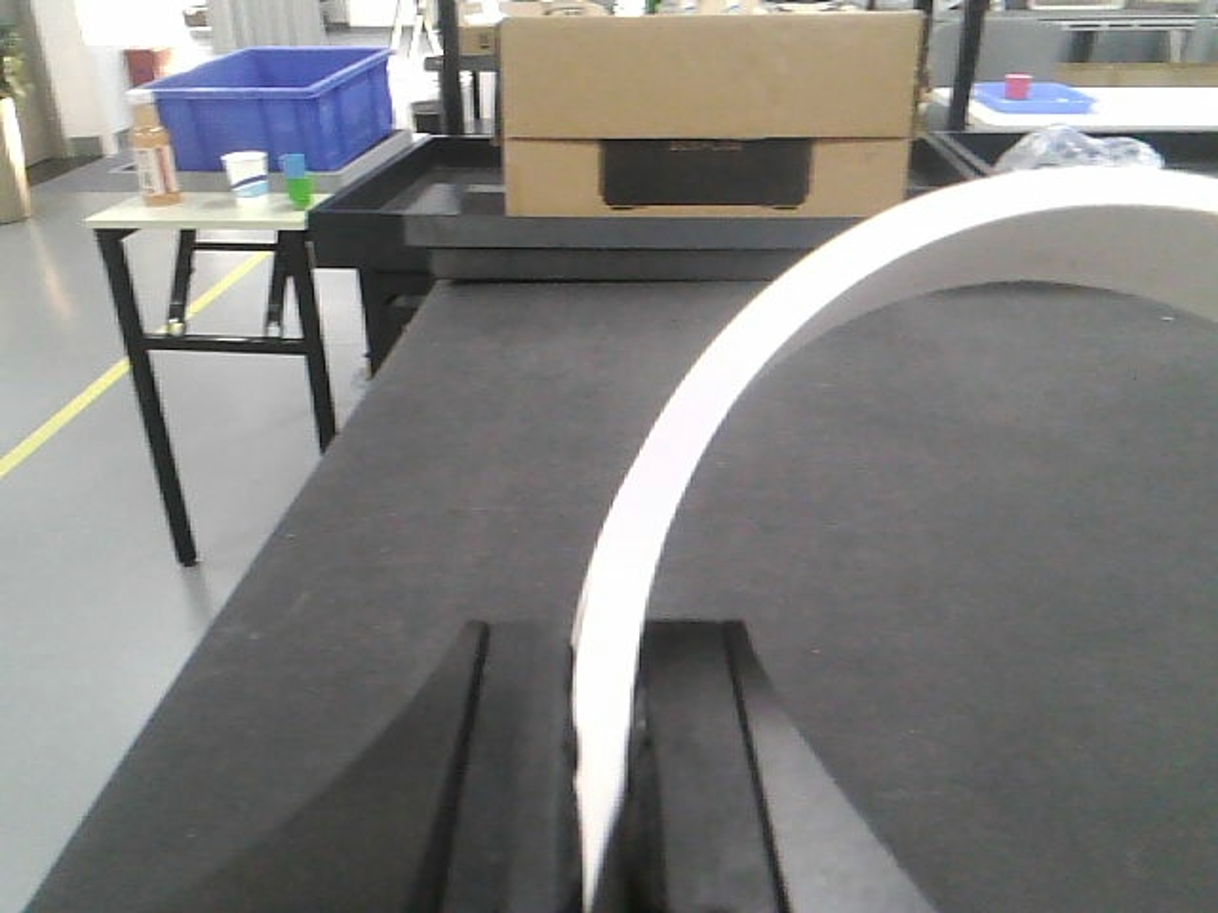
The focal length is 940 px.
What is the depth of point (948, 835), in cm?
42.0
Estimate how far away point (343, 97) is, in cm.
172.7
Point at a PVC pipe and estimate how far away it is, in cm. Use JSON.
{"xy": [762, 364], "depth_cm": 11.8}
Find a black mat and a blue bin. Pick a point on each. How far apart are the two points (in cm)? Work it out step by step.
Black mat: at (379, 571), depth ≈ 62.5 cm
Blue bin: at (275, 105), depth ≈ 160.9 cm
Difference in the image plane ≈ 72.9 cm
Depth difference = 160.9 - 62.5 = 98.4 cm
Distance = sqrt(difference in the image plane^2 + depth difference^2) = sqrt(72.9^2 + 98.4^2) = 122.5 cm
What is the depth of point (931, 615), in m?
0.563
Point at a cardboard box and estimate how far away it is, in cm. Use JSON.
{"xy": [703, 113], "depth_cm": 104.1}
